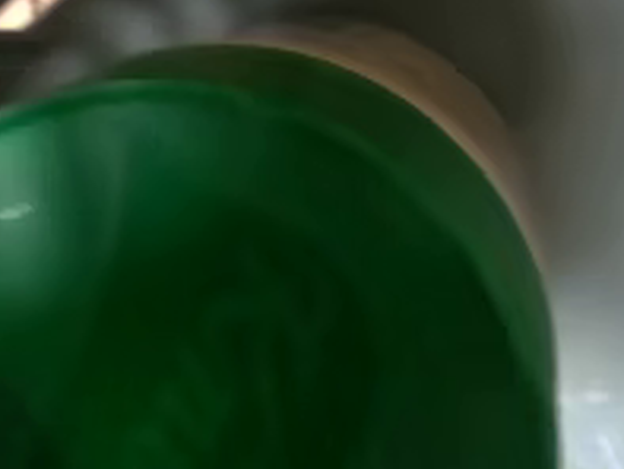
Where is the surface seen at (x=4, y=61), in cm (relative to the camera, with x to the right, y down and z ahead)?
(-4.2, -2.4, 13.8)

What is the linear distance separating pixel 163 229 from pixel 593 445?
103mm

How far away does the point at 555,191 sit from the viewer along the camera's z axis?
0.508 feet

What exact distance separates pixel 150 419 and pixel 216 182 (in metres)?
0.021

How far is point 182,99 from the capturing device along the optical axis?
80 millimetres

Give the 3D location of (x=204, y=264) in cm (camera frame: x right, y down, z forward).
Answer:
(-0.9, 0.2, 8.3)

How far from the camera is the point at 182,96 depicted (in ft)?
0.264

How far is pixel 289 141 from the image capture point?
3.14 inches

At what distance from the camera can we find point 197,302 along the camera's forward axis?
0.084 metres

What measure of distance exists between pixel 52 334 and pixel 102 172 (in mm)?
15

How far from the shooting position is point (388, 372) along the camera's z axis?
3.29 inches

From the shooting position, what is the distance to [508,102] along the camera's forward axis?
0.153 m

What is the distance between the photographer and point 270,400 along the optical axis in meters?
0.085

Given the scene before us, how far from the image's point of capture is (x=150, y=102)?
81mm

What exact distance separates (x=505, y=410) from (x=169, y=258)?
0.096 feet

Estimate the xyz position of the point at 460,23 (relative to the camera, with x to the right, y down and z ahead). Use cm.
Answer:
(2.1, -3.1, 14.9)
